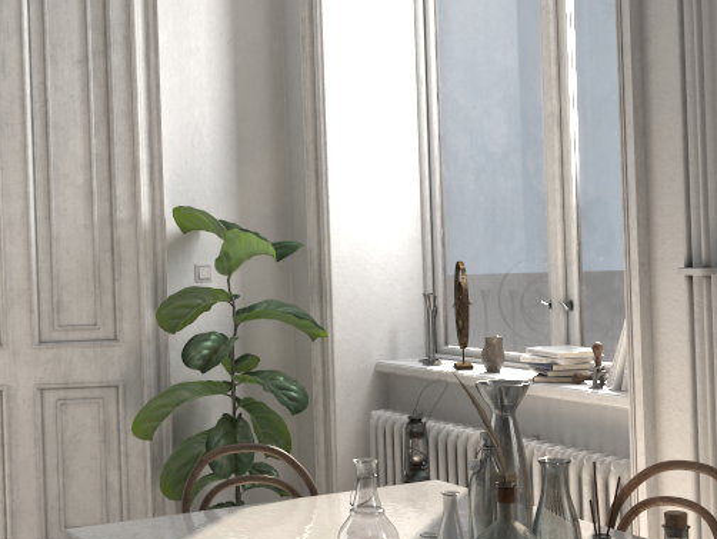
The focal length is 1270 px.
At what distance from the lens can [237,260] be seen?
5.06 metres

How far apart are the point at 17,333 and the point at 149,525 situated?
2.34m

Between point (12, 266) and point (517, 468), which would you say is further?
point (12, 266)

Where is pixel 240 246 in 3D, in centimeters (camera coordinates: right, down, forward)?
(-47, -9, 501)

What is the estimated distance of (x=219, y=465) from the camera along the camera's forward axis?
16.0 feet

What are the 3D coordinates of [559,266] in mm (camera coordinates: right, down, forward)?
(742, -12, 4795)

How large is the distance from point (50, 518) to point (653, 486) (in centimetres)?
270

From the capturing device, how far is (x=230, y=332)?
5520 millimetres

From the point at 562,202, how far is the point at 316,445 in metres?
1.52

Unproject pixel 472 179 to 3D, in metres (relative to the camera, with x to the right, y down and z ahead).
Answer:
(0.47, -0.38, 5.32)

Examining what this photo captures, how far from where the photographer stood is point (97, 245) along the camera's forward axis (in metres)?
5.30

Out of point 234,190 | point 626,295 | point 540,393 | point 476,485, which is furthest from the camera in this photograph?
point 234,190

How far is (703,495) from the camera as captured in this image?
3.58m

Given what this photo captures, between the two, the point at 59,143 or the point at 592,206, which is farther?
the point at 59,143

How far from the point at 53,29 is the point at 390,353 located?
200cm

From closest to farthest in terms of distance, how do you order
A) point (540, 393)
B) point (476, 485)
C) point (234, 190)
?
point (476, 485), point (540, 393), point (234, 190)

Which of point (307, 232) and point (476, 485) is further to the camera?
point (307, 232)

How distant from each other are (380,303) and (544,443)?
1286 millimetres

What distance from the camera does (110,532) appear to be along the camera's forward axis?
10.1ft

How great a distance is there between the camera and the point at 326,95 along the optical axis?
210 inches

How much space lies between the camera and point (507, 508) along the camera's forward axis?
93.1 inches

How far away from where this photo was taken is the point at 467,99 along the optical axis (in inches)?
210

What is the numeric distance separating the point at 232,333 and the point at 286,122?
974 mm
